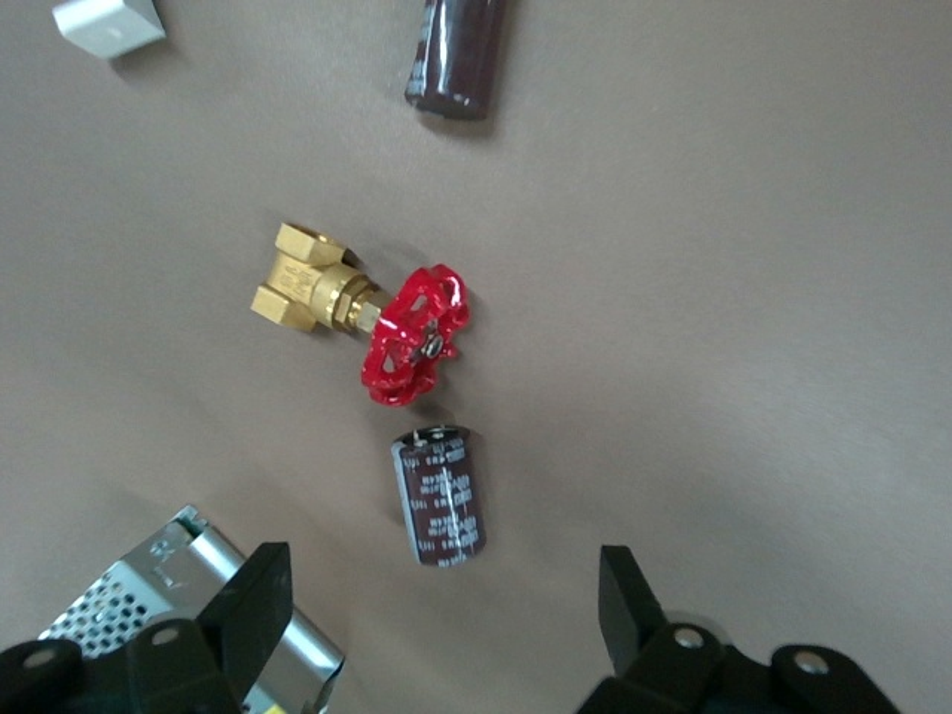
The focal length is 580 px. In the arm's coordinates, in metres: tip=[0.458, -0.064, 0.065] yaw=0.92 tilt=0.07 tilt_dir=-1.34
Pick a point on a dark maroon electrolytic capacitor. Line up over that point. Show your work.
Dark maroon electrolytic capacitor: at (438, 497)
Where the gripper would land: (459, 512)
Gap right in the picture ≈ -0.007 m
Gap up in the picture ≈ 0.006 m
Picture right, in the arm's axes = (cos(yaw), sin(yaw)) = (cos(0.92), sin(0.92)) = (0.606, 0.796)
Picture up, in the arm's axes = (-sin(yaw), cos(yaw)) = (-0.796, 0.606)
Move = gap right · picture right + gap up · picture up = -0.007 · (0.606, 0.796) + 0.006 · (-0.796, 0.606) = (-0.009, -0.002) m
New position = tip + move = (0.458, -0.064) + (-0.009, -0.002) = (0.449, -0.066) m
Distance to move = √((-0.009)² + (-0.002)²) = 0.009 m
Lined up to begin with (within 0.02 m)? 0.009 < 0.02, so yes
